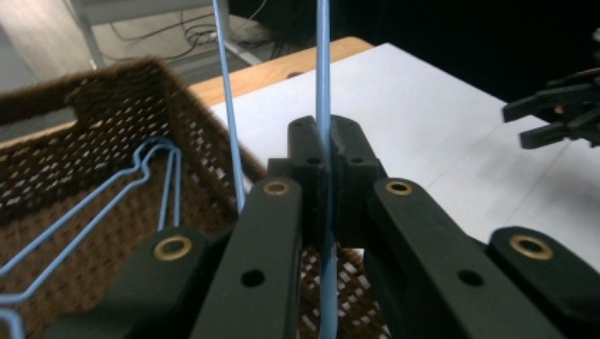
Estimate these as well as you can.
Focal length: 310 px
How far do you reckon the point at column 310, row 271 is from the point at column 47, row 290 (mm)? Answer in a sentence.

The distance of the point at column 310, row 271 from the point at column 47, row 290 is about 224 mm.

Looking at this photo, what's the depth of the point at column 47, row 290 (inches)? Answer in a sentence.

The z-distance from the camera to the point at column 47, row 290 is 10.1 in.

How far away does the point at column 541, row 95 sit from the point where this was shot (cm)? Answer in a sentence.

The distance from the camera to the point at column 541, row 95 is 38.1 cm.

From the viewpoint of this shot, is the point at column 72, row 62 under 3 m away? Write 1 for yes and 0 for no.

1

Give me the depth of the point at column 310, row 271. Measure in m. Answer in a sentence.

Along the camera's viewing axis, the point at column 310, row 271 is 0.231 m out.

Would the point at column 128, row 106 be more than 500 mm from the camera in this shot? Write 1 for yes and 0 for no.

0

